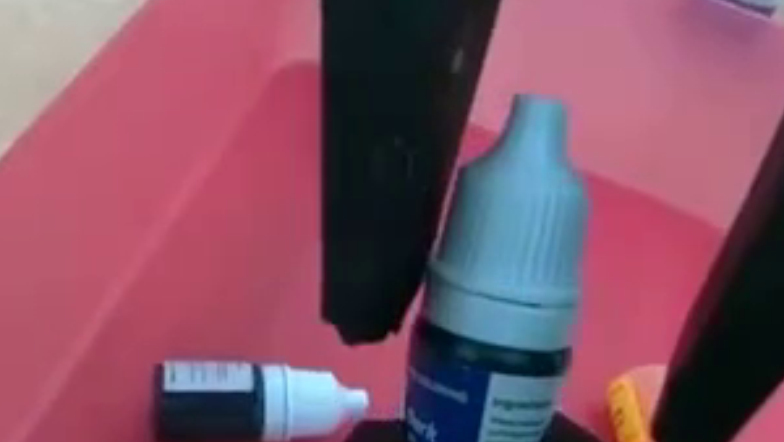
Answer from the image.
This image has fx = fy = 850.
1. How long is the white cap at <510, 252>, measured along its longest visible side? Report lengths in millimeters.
Based on the photo, the length of the white cap at <510, 252> is estimated at 24 mm.
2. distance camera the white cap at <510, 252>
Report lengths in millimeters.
The range from the camera to the white cap at <510, 252> is 81 mm.
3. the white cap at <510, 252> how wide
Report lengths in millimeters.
From the image, the width of the white cap at <510, 252> is estimated at 13 mm.
